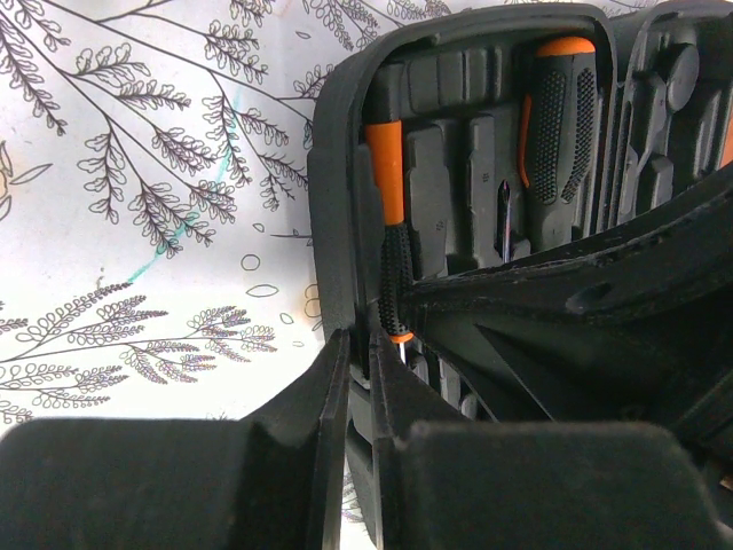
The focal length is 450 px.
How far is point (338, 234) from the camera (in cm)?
13.0
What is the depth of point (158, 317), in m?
0.131
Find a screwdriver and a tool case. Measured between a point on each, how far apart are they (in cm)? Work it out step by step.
Screwdriver: at (561, 102), depth ≈ 16.9 cm
Tool case: at (462, 80), depth ≈ 16.7 cm
Difference across the image ≈ 3.9 cm
Depth difference = 16.9 − 16.7 = 0.2 cm
Straight-line distance = √(difference across the image² + depth difference²) = √(3.9² + 0.2²) = 3.9 cm
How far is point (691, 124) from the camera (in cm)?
27.6
